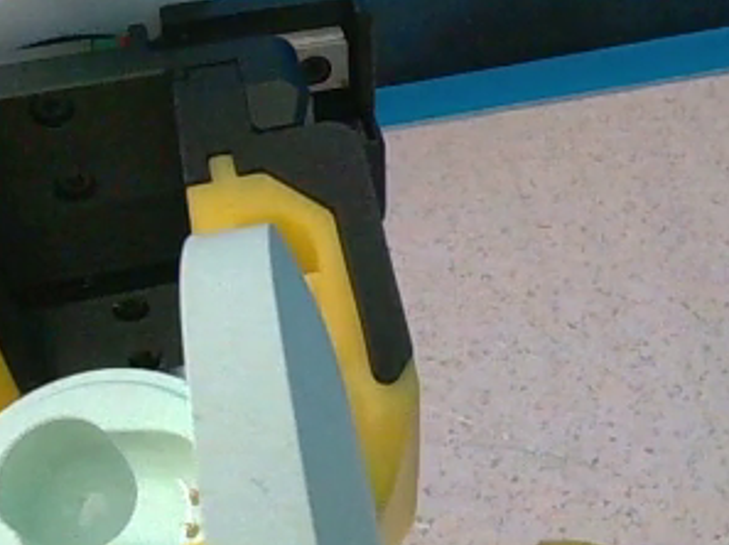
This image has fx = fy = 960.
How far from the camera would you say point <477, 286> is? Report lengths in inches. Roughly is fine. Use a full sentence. Point <477, 286> appears at a camera distance of 23 in.
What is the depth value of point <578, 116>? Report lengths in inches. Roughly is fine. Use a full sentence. The z-distance from the camera to point <578, 116> is 27 in.
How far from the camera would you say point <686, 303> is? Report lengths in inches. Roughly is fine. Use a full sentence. In this image, the depth of point <686, 303> is roughly 21 in.
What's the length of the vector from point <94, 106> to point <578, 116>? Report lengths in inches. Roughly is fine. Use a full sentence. The straight-line distance between point <94, 106> and point <578, 116> is 23 in.
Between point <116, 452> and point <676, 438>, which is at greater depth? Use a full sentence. As for point <116, 452> and point <676, 438>, the farther away is point <676, 438>.
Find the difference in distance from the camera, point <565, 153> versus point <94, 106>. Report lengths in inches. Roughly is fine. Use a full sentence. From the camera, point <565, 153> is more distant than point <94, 106> by 20 in.
